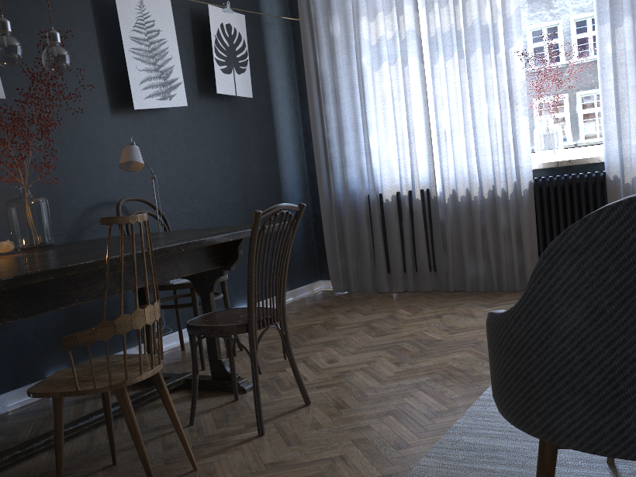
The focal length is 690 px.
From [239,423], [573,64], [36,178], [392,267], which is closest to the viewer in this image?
[239,423]

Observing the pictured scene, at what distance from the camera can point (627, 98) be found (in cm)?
420

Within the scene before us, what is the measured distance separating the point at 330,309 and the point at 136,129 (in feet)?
5.88

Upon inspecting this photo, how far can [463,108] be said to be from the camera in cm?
468

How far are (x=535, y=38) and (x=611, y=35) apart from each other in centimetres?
69

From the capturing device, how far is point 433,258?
499cm

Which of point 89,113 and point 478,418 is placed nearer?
point 478,418

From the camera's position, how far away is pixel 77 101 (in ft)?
11.8

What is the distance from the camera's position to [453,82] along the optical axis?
4.71 m

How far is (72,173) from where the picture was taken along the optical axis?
354cm

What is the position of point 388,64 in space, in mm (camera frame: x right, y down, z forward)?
(501, -1246, 4995)

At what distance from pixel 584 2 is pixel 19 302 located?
409 centimetres

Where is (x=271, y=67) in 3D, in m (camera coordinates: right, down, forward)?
(-0.35, -1.29, 5.24)

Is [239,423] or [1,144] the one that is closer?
[239,423]

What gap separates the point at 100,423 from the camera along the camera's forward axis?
277cm

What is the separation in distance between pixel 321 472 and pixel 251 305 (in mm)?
657

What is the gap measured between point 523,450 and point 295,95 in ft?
12.9

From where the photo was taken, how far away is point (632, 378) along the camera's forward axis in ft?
3.76

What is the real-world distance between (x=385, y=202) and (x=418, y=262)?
1.64 feet

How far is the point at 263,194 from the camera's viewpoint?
5.04 metres

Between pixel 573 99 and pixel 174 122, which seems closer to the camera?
pixel 174 122

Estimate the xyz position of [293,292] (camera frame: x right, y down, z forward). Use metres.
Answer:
(-0.19, 0.41, 5.27)

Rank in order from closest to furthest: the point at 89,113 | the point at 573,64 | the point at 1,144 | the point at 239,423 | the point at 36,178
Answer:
the point at 239,423 → the point at 1,144 → the point at 36,178 → the point at 89,113 → the point at 573,64
